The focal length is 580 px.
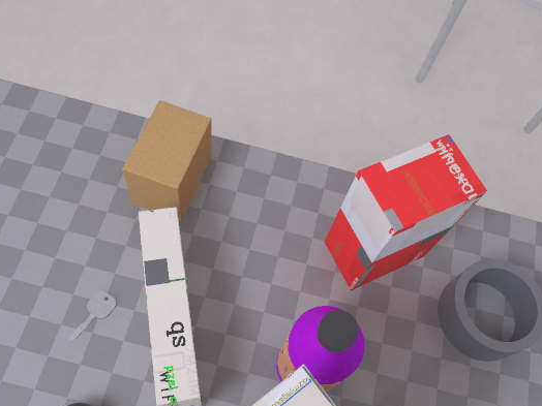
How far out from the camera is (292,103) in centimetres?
179.4

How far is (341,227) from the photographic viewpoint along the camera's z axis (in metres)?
0.570

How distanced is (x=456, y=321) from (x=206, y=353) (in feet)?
0.820

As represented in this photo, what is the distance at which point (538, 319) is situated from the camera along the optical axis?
0.569 meters

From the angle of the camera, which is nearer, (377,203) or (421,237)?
(377,203)

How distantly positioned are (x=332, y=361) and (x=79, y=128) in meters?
0.400

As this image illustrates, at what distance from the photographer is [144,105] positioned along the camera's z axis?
173.9 centimetres

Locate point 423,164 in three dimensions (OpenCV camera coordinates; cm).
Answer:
(13.1, -3.3, 49.5)

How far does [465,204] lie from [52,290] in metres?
0.406

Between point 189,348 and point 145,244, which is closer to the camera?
point 189,348

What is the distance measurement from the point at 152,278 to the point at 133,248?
111mm

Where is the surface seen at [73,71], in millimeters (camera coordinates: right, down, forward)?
(-589, -393, 1767)

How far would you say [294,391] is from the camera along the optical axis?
288mm

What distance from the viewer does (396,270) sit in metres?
0.629

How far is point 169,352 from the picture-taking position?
0.484 metres

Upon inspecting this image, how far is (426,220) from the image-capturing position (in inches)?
19.00
